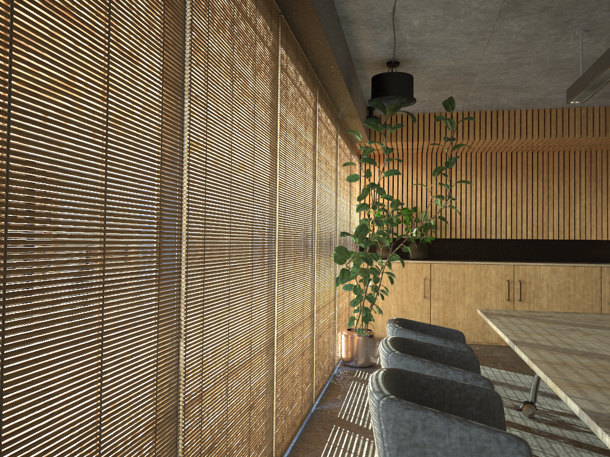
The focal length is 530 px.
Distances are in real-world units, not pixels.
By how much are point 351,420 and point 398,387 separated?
85.8 inches

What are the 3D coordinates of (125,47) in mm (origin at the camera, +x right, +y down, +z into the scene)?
(-554, -558, 1630)

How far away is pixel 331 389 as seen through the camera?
5550 millimetres

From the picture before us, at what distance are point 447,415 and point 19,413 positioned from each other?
4.94ft

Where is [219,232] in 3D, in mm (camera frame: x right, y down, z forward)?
(-393, 21, 2431)

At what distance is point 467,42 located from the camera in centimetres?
510

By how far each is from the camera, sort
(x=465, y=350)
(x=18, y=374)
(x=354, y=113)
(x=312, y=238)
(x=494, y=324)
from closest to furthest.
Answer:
(x=18, y=374) → (x=465, y=350) → (x=494, y=324) → (x=312, y=238) → (x=354, y=113)

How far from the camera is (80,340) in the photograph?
4.63 feet

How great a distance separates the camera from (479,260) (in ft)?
28.6

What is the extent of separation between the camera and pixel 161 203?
6.70 feet

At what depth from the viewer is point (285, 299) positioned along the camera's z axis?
3775 mm

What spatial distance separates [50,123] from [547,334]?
3433 mm

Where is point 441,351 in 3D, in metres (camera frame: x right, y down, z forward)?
(0.90, 0.81, 3.49)

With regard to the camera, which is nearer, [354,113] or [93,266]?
[93,266]

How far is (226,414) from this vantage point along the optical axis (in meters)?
2.56

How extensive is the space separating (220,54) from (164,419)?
5.20ft

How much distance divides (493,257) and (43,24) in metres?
8.57

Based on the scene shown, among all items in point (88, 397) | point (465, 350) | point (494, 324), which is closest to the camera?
point (88, 397)

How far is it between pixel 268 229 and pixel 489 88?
14.9 ft

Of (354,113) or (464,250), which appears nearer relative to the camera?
(354,113)

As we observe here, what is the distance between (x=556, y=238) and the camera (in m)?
8.52

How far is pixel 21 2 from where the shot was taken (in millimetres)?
1188

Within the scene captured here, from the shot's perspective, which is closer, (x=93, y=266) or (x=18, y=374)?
(x=18, y=374)
